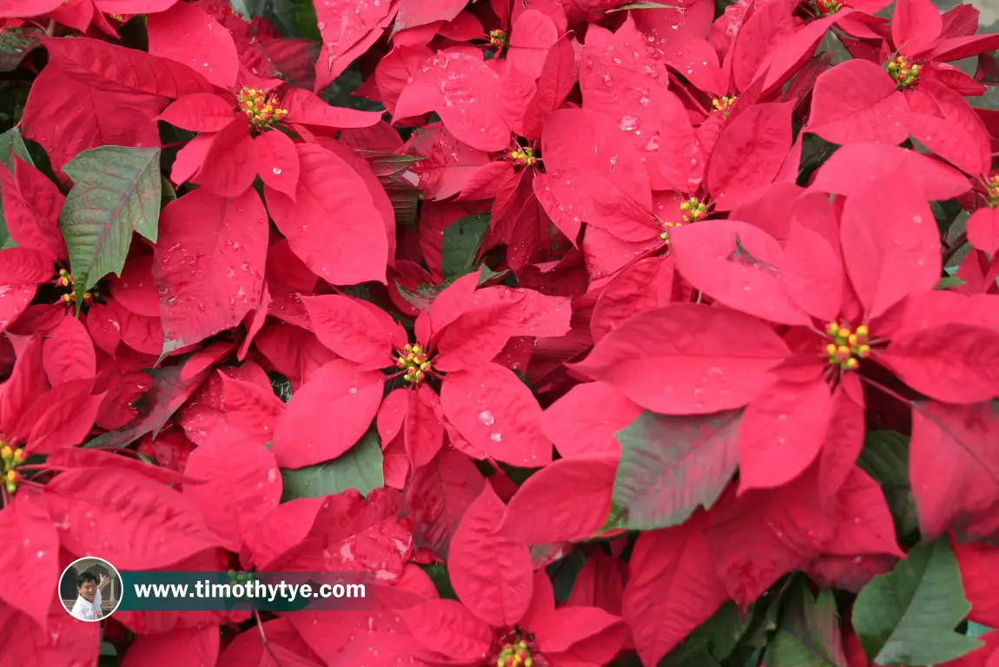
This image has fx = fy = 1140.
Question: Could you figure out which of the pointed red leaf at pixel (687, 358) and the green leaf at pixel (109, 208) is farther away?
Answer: The green leaf

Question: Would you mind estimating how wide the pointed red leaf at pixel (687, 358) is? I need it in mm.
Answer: 53 millimeters

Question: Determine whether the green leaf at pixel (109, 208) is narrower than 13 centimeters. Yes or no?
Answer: Yes

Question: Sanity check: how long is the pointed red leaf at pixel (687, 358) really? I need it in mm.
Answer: 104 millimeters

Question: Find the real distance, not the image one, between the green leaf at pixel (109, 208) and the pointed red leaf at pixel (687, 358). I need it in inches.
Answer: 14.4 inches

